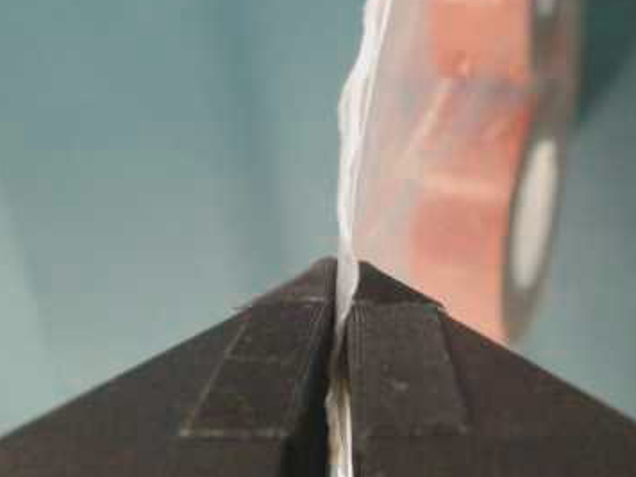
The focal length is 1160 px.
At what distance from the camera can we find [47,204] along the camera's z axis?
1.317 feet

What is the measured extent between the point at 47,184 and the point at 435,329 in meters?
0.299

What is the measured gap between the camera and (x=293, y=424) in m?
0.099

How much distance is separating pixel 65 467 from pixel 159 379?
0.021 metres

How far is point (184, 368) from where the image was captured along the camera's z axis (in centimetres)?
10.9

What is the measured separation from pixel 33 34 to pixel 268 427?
0.307 meters

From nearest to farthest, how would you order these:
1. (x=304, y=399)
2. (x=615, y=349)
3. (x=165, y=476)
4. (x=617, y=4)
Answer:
(x=165, y=476), (x=304, y=399), (x=617, y=4), (x=615, y=349)

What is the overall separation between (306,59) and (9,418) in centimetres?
18.7

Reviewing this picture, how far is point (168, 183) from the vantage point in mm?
384

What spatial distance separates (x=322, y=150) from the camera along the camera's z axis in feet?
1.196

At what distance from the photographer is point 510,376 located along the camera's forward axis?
0.340ft

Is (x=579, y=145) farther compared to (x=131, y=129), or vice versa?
(x=131, y=129)

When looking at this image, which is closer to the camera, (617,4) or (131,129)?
(617,4)

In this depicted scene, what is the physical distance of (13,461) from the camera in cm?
8.7

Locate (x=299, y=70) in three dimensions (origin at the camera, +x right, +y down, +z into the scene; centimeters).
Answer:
(-0.6, -5.1, 35.7)

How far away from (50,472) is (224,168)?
29.4 cm

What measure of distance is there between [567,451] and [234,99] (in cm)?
29.0

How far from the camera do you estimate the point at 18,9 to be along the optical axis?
377mm

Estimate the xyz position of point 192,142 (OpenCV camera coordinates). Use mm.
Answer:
(-40, -31, 376)

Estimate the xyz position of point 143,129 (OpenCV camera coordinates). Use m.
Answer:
(-0.056, -0.035, 0.380)

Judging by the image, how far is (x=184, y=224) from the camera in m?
0.388

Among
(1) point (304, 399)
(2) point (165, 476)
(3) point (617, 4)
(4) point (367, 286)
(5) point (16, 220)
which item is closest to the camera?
(2) point (165, 476)

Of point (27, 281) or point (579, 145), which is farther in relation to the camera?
point (27, 281)
